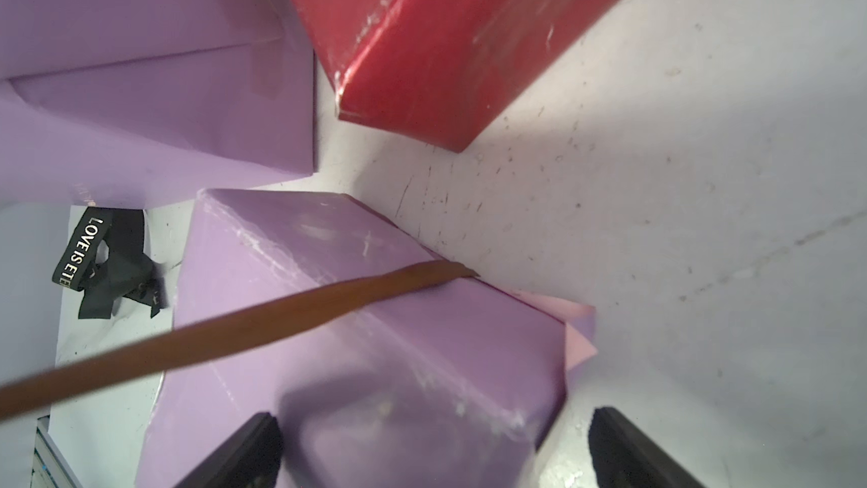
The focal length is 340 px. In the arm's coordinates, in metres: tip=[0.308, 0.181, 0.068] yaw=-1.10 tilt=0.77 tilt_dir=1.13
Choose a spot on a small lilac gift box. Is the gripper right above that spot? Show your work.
Small lilac gift box: pixel (133, 54)
Going straight down, the gripper lands at: (433, 428)
Error right in the image ~ -0.113 m
Error up in the image ~ 0.119 m
Image right, in the arm's axes = (cos(yaw), sin(yaw)) = (cos(-1.10), sin(-1.10)) = (0.454, -0.891)
Image up, in the arm's axes = (-sin(yaw), cos(yaw)) = (0.891, 0.454)
Move = error right * image right + error up * image up = -0.113 * (0.454, -0.891) + 0.119 * (0.891, 0.454) = (0.055, 0.155) m
New position = tip + move = (0.308, 0.181) + (0.055, 0.155) = (0.363, 0.336) m
Length of the move = sqrt(0.055**2 + 0.155**2) = 0.164 m
Lined up (within 0.02 m)? 0.164 >= 0.02, so no
